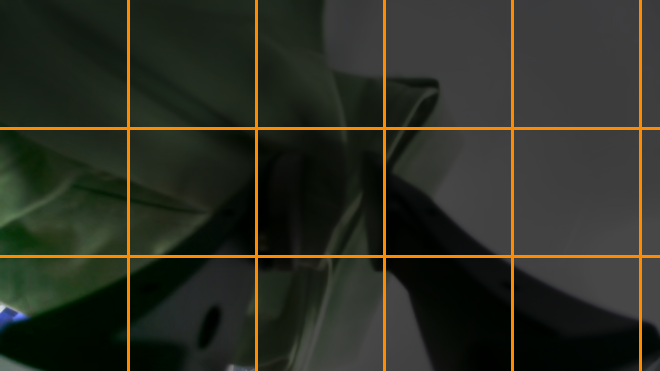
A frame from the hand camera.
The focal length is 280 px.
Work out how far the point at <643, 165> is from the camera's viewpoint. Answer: ~8.2 inches
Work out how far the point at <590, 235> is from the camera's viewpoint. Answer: ~8.4 inches
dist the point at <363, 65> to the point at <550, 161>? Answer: ~5.8 inches
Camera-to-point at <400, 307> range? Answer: ~7.3 inches
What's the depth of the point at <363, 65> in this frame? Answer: ~6.1 inches
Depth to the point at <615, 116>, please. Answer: ~7.6 inches
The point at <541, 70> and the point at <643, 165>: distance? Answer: ~4.8 inches
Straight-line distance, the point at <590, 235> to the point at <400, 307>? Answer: ~6.3 inches
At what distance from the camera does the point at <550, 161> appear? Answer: ~7.6 inches
